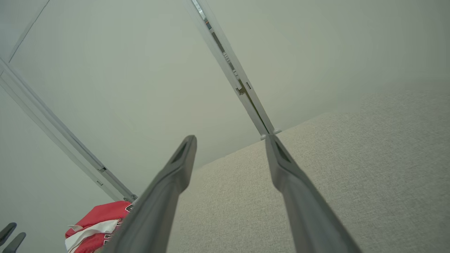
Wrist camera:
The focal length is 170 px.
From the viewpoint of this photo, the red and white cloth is 462mm away.
